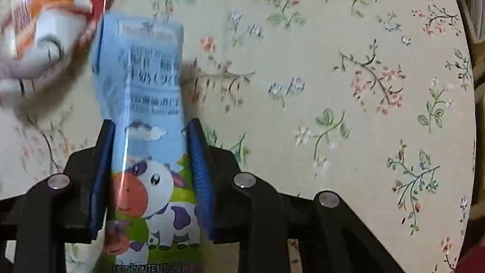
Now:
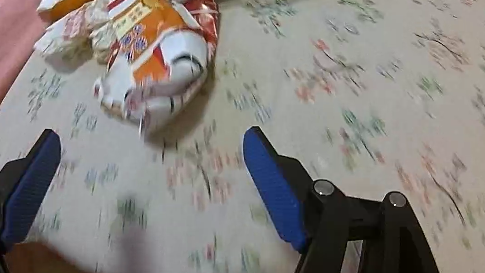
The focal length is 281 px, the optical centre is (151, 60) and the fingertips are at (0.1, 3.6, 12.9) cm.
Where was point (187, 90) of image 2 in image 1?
[41, 74]
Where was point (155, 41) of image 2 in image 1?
[36, 16]
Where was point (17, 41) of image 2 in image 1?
out of view
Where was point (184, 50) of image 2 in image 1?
[51, 32]
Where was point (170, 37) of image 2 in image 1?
[43, 16]
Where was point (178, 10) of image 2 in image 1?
out of view
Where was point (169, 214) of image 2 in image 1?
[18, 185]
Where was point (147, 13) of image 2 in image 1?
out of view
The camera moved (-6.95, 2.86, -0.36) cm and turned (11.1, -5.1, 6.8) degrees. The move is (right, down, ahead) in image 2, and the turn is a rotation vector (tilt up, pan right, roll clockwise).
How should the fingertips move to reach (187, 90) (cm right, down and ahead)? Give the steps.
In image 1: (41, 74)
Lens distortion: small
With the camera's turn undone = (41, 74) rotated by (-11.1, 5.1, -6.8) degrees = (72, 140)
Parallax in x = 72 − 187 = -115 px
Pixels from centre = 72 − 151 = -79 px
Depth = (focal length × move right − pixels from centre × move ahead) / parallax = (281 × (-6.95) − (-79) × (-0.36)) / (-115) = (-1952.95 − 28.44) / (-115) = -1981.39 / (-115) = 17.2 cm
Right of the camera = (x − centre x) × depth / focal length = (187 − 151) × 17.2 / 281 = 2.2 cm
Down from the camera = (y − centre y) × depth / focal length = (90 − 60) × 17.2 / 281 = 1.8 cm
From the fingertips = (right, down, depth) − fingertips = (2.2, 1.8, 17.2) − (0.1, 3.6, 12.9) = (2.1, -1.8, 4.3) cm
Would closing now pinch that exact spot? no
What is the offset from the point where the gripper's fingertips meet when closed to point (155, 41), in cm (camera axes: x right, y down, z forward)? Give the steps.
In image 1: (36, 16)
Lens distortion: too large to triangulate
Depth ≈ 19.8 cm
Right of the camera = (x − centre x) × depth / focal length = (155 − 151) × 19.8 / 281 = 0.3 cm
Down from the camera = (y − centre y) × depth / focal length = (41 − 60) × 19.8 / 281 = -1.3 cm
From the fingertips = (right, down, depth) − fingertips = (0.3, -1.3, 19.8) − (0.1, 3.6, 12.9) = (0.2, -4.9, 6.9) cm
Would closing now pinch that exact spot? no
